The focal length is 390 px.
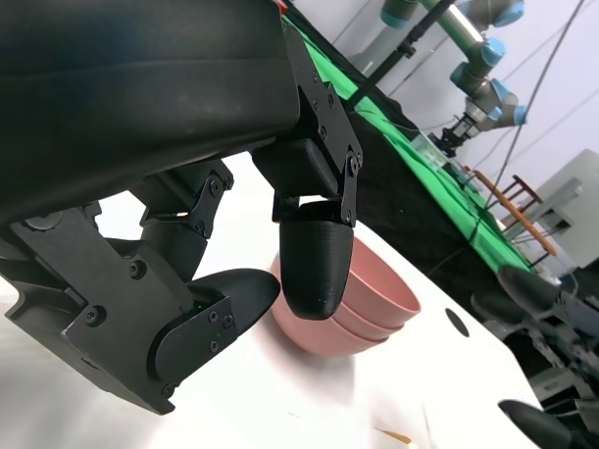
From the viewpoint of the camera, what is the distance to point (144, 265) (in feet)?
0.302

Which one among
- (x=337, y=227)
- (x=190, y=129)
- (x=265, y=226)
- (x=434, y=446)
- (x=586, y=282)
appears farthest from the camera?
(x=586, y=282)

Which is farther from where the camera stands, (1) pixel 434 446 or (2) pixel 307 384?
(1) pixel 434 446

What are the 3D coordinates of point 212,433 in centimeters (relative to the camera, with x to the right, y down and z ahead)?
(-4.8, 11.5, 21.2)

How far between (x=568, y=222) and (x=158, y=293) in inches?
68.67

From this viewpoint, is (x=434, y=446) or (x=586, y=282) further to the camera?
(x=586, y=282)

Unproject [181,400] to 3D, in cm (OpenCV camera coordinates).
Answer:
(-6.5, 9.7, 21.4)

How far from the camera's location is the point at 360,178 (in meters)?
0.962

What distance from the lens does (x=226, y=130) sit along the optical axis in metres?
0.078

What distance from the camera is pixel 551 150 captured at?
2055 mm

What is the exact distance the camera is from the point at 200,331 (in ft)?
0.348

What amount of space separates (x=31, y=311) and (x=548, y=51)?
2.336 metres

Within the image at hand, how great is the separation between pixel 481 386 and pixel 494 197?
800mm

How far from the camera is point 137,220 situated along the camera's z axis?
29.3cm

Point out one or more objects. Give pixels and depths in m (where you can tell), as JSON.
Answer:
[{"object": "chair", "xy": [514, 202]}, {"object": "green-covered bench", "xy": [419, 162], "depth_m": 1.019}]

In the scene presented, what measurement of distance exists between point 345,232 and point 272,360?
17.6 cm

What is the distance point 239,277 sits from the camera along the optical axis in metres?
0.129

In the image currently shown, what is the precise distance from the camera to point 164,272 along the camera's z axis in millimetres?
97
